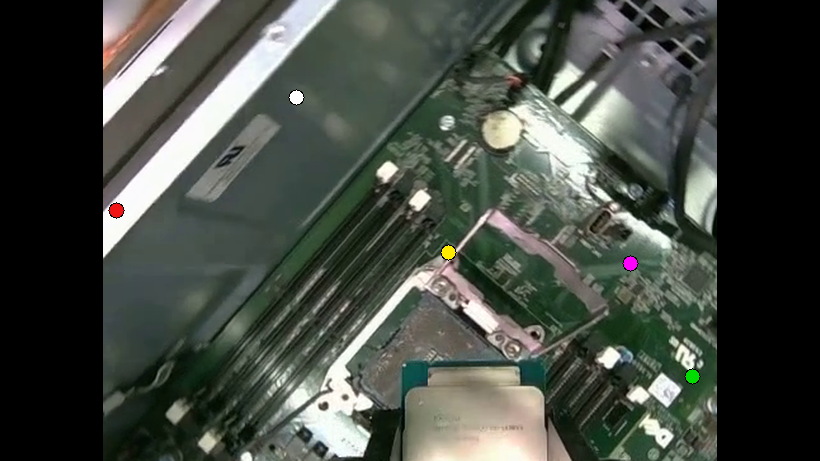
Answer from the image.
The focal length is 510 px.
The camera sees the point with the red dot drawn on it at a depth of 0.107 m.
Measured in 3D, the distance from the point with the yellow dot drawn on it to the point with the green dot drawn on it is 0.136 m.
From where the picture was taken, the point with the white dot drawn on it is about 0.150 m away.
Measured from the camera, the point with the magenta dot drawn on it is 0.245 m away.
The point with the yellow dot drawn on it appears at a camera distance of 0.250 m.
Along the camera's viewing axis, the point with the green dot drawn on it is 0.239 m out.
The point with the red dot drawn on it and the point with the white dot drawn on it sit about 0.061 m from each other.
